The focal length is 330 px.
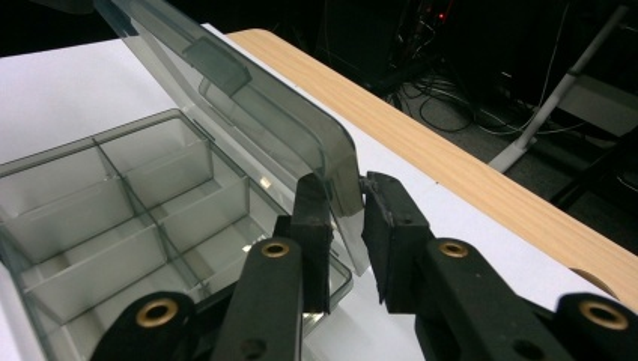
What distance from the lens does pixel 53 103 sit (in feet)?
1.016

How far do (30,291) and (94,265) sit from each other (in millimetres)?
26

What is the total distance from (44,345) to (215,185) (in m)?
0.149

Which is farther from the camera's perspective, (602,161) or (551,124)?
(551,124)

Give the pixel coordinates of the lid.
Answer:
[249,106]

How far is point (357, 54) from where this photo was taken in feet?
4.928

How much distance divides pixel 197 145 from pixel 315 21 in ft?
4.507

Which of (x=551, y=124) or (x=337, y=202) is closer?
(x=337, y=202)

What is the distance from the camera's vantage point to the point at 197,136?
25.6 cm

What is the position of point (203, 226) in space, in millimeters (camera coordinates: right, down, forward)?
(-77, 31, 219)

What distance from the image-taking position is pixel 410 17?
1.514 meters

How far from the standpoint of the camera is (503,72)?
4.530 feet

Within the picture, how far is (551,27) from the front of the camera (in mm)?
1335

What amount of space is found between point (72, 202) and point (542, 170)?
1638 mm

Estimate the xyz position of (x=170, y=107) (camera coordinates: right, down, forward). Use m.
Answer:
(-0.149, -0.075, 0.330)

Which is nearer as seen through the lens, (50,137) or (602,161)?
(50,137)

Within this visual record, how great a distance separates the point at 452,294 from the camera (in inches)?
2.25

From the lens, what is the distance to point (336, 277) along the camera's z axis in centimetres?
18.1
